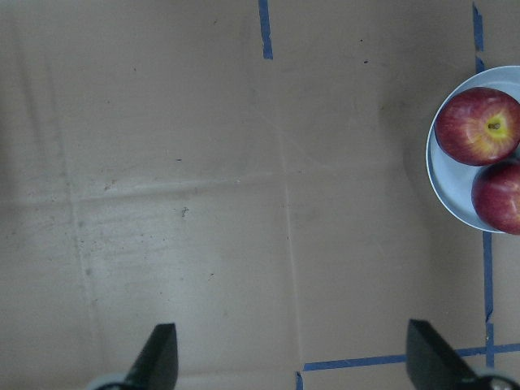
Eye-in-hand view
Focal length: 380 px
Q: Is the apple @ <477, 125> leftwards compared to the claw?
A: No
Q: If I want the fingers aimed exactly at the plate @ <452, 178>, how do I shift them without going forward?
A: 20.2 centimeters right and 5.2 centimeters up
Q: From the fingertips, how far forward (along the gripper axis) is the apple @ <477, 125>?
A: 20.8 centimeters
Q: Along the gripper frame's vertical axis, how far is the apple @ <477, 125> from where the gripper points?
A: 10.6 centimeters up
